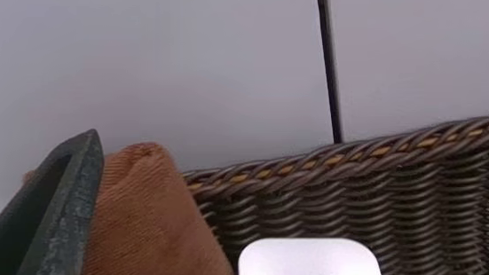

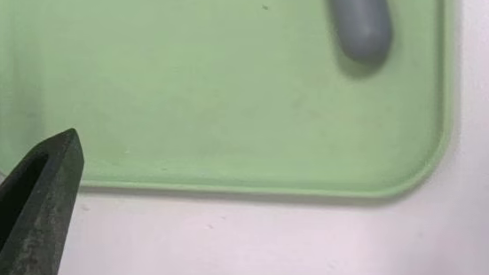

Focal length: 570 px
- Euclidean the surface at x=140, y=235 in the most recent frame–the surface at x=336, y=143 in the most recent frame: 12.5 cm
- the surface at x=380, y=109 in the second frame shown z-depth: 26.0 cm
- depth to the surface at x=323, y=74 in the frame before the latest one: 25.1 cm
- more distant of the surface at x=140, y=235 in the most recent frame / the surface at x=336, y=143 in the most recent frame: the surface at x=140, y=235 in the most recent frame
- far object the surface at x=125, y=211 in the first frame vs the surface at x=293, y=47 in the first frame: the surface at x=293, y=47 in the first frame
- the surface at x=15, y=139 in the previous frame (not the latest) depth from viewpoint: 25.7 cm
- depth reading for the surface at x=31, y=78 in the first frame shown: 23.8 cm
